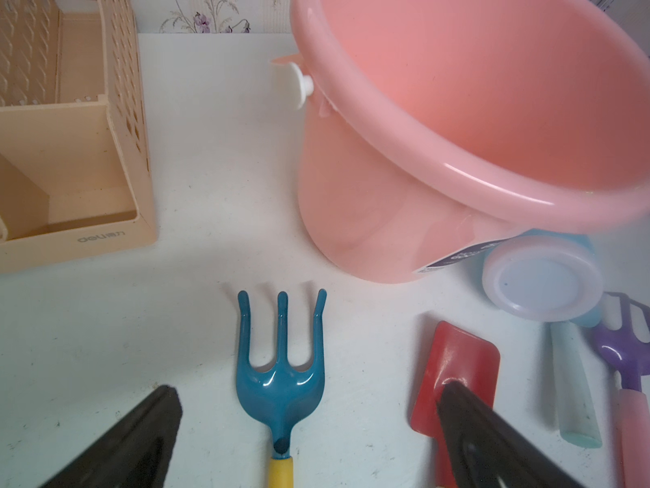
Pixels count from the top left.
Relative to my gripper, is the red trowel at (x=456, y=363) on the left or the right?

right

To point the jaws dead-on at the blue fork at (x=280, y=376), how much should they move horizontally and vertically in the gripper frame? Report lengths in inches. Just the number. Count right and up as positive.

(-1.0, -4.0)

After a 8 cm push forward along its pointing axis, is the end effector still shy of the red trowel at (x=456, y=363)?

Yes.

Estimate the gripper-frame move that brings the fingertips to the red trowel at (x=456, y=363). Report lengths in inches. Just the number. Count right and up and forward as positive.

(5.1, -4.5, 4.4)

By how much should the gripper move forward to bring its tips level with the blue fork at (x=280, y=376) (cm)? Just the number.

8.7

